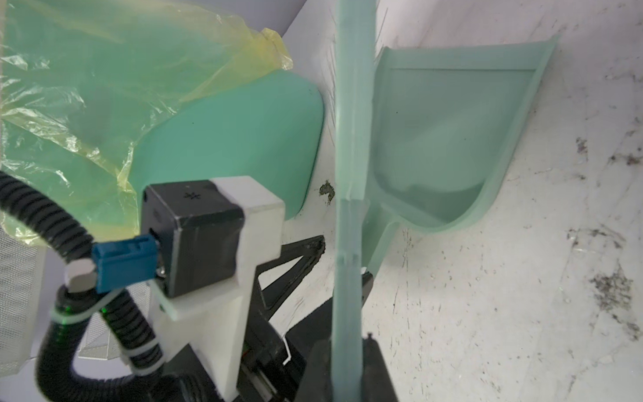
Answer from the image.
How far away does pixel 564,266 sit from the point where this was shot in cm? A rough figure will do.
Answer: 15 centimeters.
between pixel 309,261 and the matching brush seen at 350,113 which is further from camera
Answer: Pixel 309,261.
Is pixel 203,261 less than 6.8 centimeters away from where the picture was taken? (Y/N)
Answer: N.
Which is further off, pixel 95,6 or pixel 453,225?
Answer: Pixel 95,6.
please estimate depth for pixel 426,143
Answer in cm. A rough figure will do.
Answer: 23 centimeters.
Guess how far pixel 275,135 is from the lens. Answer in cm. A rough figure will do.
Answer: 32 centimeters.
